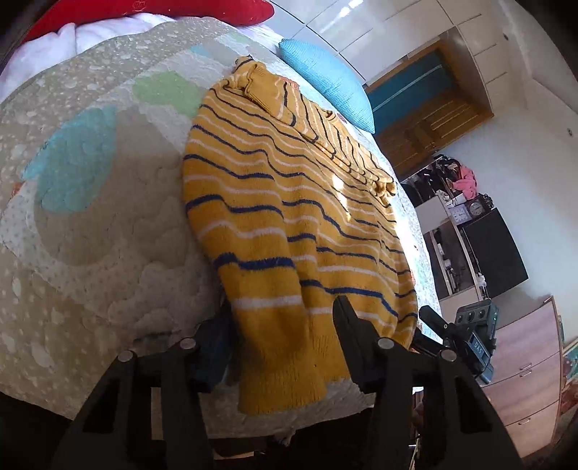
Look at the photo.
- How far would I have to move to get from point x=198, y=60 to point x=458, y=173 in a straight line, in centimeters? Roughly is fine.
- 245cm.
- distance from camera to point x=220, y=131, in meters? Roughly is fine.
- 0.18m.
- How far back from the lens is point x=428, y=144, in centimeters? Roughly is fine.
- 223cm.
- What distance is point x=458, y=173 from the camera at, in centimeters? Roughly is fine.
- 170cm.
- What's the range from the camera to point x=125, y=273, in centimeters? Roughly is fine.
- 8cm.
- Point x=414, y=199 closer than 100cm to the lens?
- Nope.
